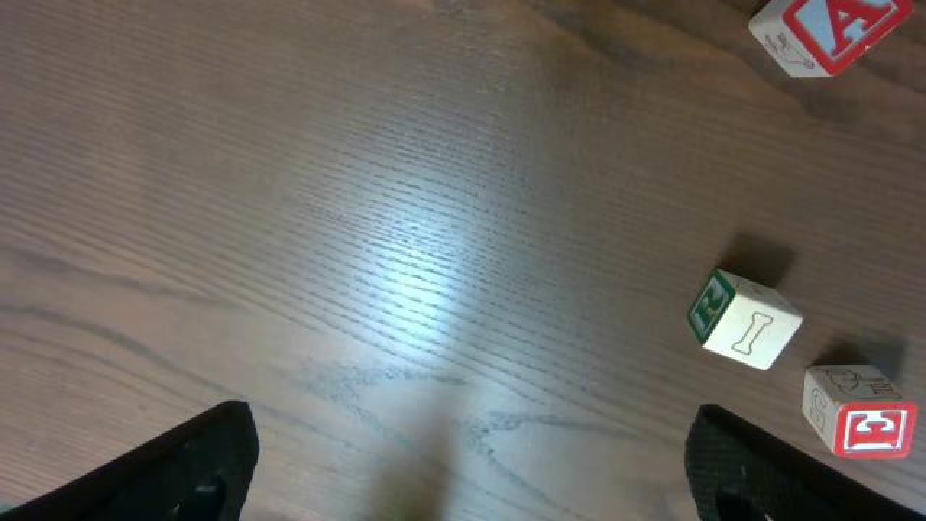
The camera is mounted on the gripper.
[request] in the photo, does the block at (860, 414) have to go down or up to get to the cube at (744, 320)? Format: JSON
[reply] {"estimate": "up"}
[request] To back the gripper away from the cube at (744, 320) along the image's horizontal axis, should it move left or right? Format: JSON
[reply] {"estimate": "left"}
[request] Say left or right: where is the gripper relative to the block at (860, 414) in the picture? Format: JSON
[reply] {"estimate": "left"}
